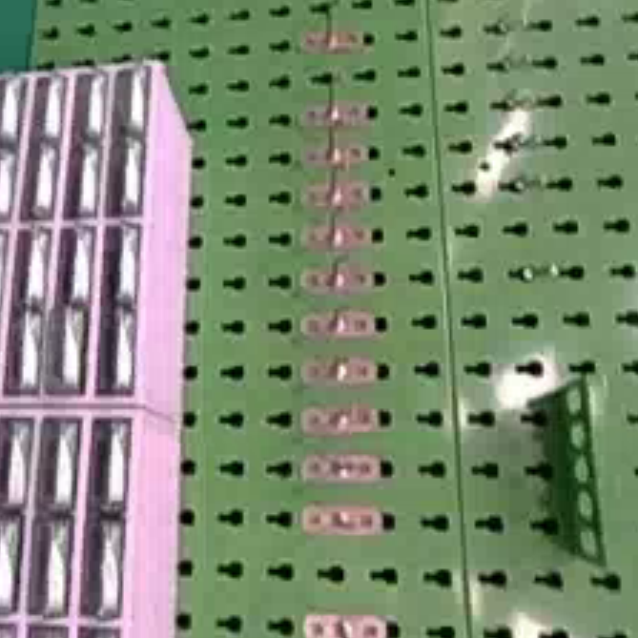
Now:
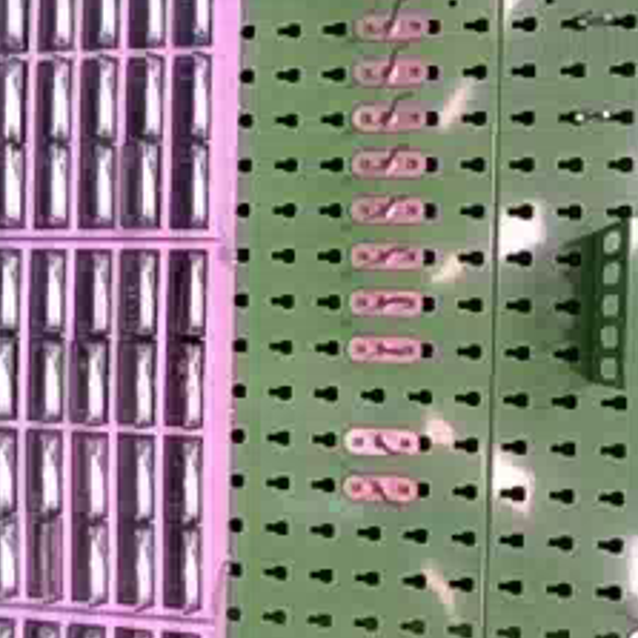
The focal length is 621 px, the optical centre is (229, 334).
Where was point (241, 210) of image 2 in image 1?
[188, 373]
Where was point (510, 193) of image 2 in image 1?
[465, 350]
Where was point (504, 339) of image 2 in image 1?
[473, 508]
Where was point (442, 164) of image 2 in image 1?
[391, 323]
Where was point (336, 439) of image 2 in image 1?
[293, 626]
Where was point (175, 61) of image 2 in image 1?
[106, 230]
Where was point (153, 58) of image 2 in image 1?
[83, 229]
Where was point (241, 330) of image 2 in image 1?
[188, 500]
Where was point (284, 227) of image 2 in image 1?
[232, 390]
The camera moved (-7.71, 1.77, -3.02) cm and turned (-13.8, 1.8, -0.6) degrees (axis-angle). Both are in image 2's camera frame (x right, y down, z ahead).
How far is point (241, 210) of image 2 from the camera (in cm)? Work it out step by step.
Same point in image 1: (188, 373)
Lens distortion: small
With the camera's turn undone = (188, 373) rotated by (13.8, -1.8, 0.6) degrees = (168, 222)
Shift in x = 168 - 241 = -73 px
Pixels from centre = 168 - 229 = -61 px
Depth = (focal length · move right - pixels from centre · move ahead) / shift = (621 · (-7.71) - (-61) · (-3.02)) / (-73) = (-4787.91 - 184.22) / (-73) = -4972.13 / (-73) = 68.1 cm
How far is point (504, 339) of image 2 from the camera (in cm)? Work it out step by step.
Same point in image 1: (473, 508)
Lens distortion: small
With the camera's turn undone = (473, 508) rotated by (13.8, -1.8, 0.6) degrees = (441, 355)
Shift in x = 441 - 504 = -63 px
Pixels from centre = 441 - 229 = 212 px
Depth = (focal length · move right - pixels from centre · move ahead) / shift = (621 · (-7.71) - 212 · (-3.02)) / (-63) = (-4787.91 - (-640.24)) / (-63) = -4147.67 / (-63) = 65.8 cm
